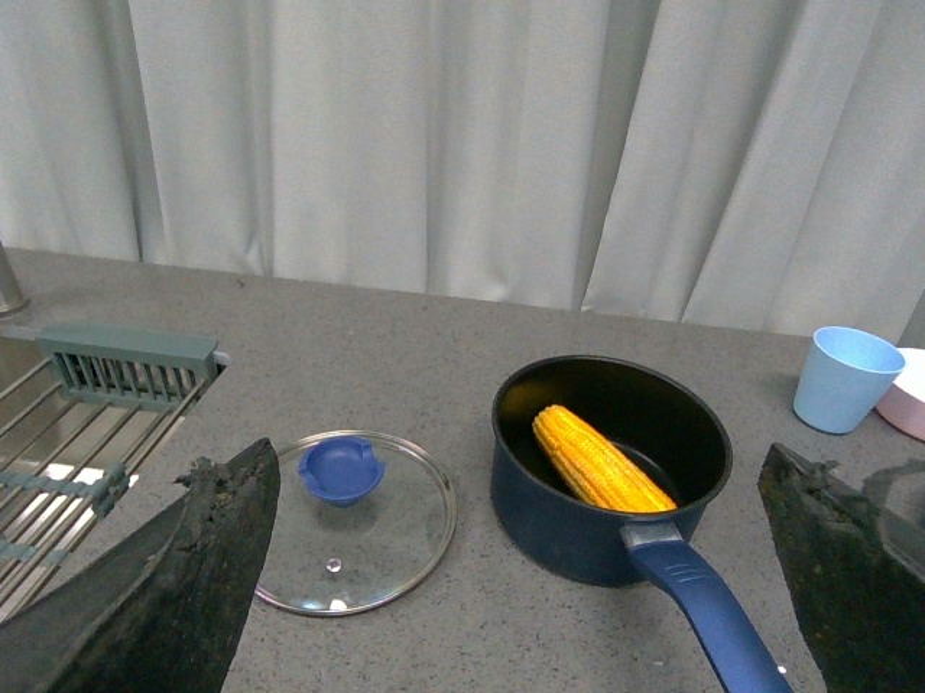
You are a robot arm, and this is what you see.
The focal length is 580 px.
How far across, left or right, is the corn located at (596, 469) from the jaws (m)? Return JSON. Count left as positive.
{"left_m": -0.084}
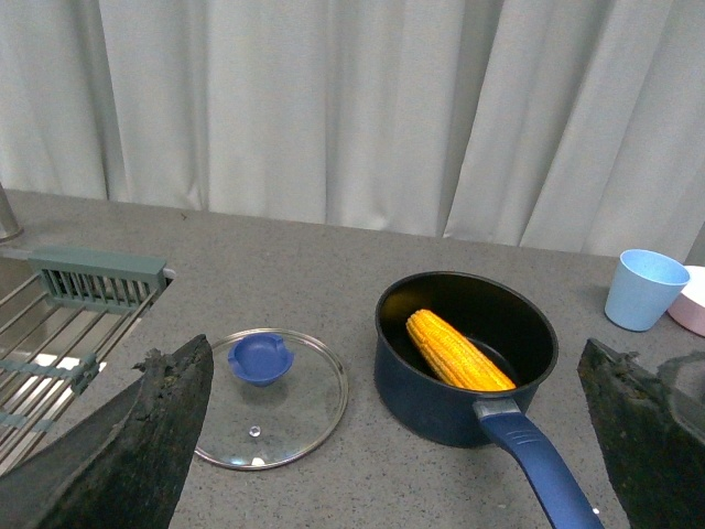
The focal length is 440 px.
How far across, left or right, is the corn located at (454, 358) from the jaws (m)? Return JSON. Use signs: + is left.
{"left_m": -0.084}
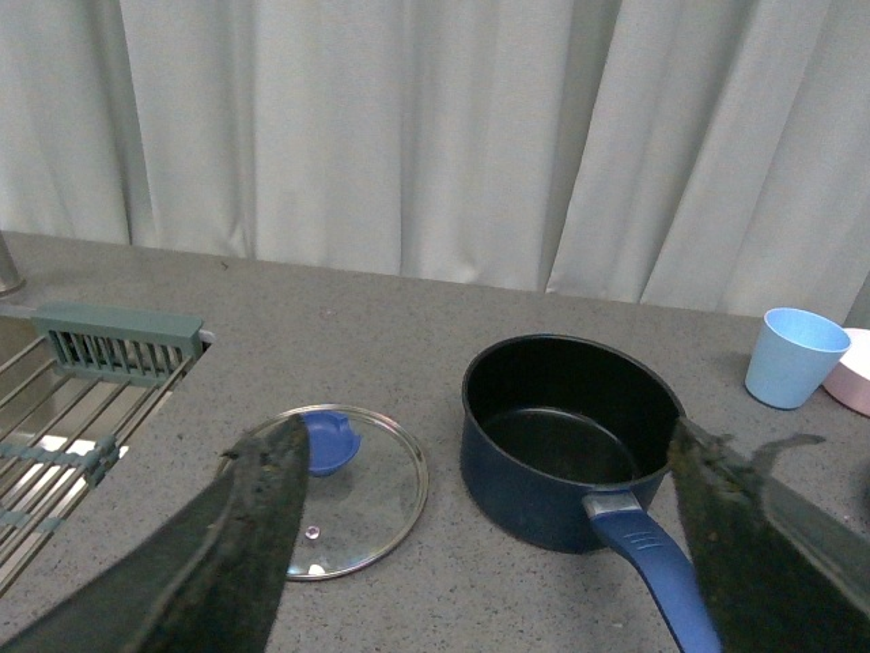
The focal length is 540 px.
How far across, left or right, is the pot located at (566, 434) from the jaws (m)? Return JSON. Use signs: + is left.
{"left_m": -0.109}
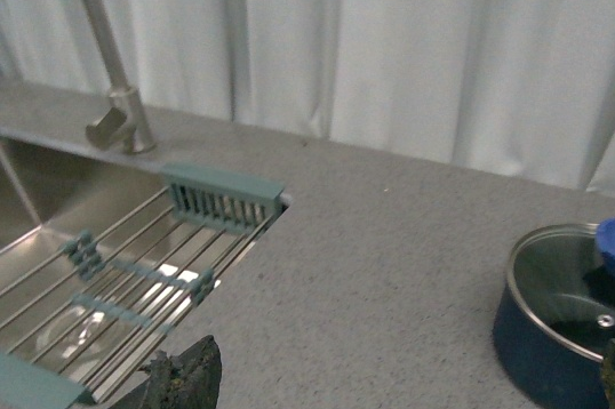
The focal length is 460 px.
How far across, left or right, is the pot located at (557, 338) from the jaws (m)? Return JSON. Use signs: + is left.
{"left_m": -0.123}
